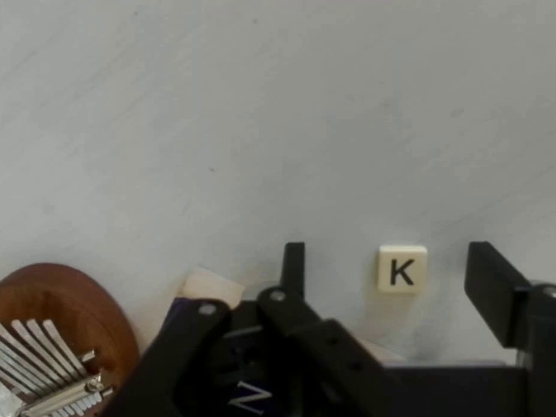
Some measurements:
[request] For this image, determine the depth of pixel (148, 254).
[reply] 0.177 m
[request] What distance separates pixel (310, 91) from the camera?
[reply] 0.152 m
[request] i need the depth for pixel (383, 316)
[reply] 0.180 m
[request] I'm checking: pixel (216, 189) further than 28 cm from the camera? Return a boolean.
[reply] false
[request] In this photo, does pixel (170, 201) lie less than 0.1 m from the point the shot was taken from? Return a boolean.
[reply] false
